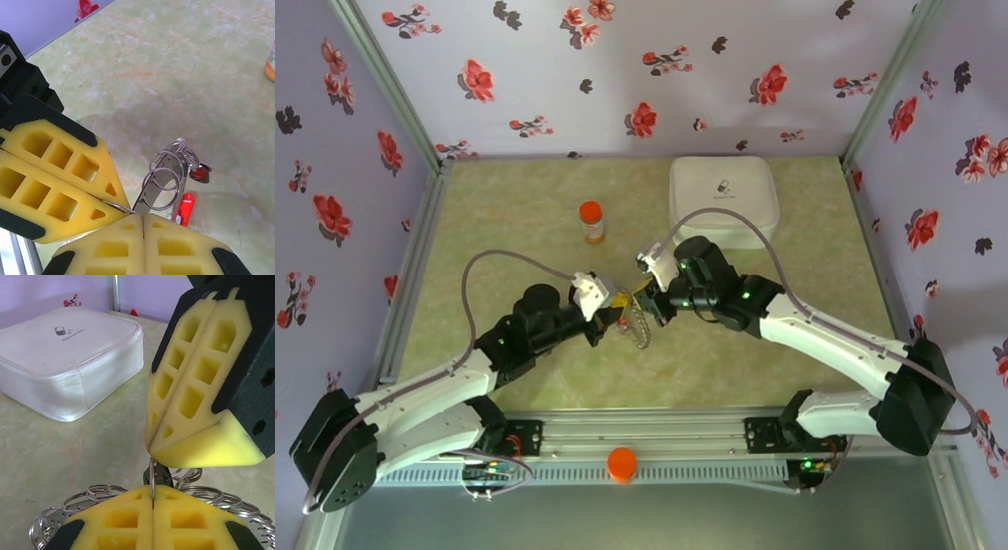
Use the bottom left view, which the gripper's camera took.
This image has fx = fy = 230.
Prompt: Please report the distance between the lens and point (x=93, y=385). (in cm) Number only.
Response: 38.9

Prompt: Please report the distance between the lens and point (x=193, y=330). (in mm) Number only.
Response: 91

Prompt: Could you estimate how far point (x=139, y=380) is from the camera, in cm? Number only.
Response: 47.9

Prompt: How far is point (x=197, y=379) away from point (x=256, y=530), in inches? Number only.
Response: 3.3

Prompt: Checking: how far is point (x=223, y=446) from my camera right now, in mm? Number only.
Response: 72

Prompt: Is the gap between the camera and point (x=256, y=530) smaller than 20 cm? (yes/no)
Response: yes

